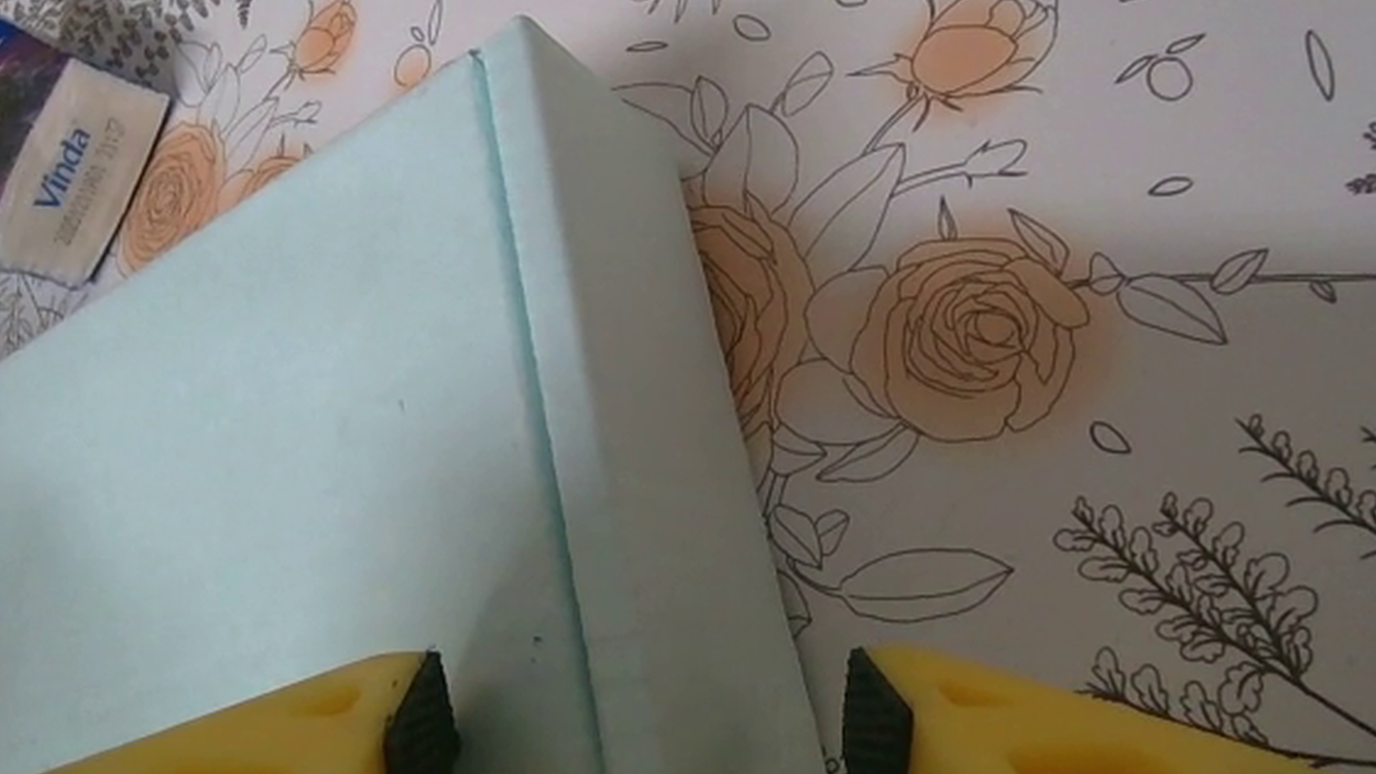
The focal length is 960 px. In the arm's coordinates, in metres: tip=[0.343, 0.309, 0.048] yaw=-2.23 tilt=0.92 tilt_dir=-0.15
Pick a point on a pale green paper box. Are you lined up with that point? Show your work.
Pale green paper box: pixel (412, 405)
Spot straight below the gripper: (650, 694)
Gap right in the image ≈ -0.023 m
Gap up in the image ≈ 0.030 m
Image right, in the arm's axes = (cos(yaw), sin(yaw)) = (cos(-2.23), sin(-2.23)) = (-0.612, -0.790)
Image up, in the arm's axes = (-sin(yaw), cos(yaw)) = (0.790, -0.612)
Move = gap right × image right + gap up × image up = -0.023 × (-0.612, -0.790) + 0.030 × (0.790, -0.612) = (0.038, 0.000) m
Goal = tip + move = (0.343, 0.309) + (0.038, 0.000) = (0.381, 0.309) m
Length of the move = √(0.038² + 0.000²) = 0.038 m
Lined up (within 0.02 m)? 0.038 ≥ 0.02, so no
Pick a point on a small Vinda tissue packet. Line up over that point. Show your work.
Small Vinda tissue packet: pixel (25, 148)
Spot straight below the gripper: (650, 694)
Gap right in the image ≈ -0.163 m
Gap up in the image ≈ 0.113 m
Image right, in the arm's axes = (cos(yaw), sin(yaw)) = (cos(-2.23), sin(-2.23)) = (-0.612, -0.790)
Image up, in the arm's axes = (-sin(yaw), cos(yaw)) = (0.790, -0.612)
Move = gap right × image right + gap up × image up = -0.163 × (-0.612, -0.790) + 0.113 × (0.790, -0.612) = (0.189, 0.060) m
Goal = tip + move = (0.343, 0.309) + (0.189, 0.060) = (0.532, 0.369) m
Length of the move = √(0.189² + 0.060²) = 0.198 m
Already lined up (within 0.02 m)? 0.198 ≥ 0.02, so no
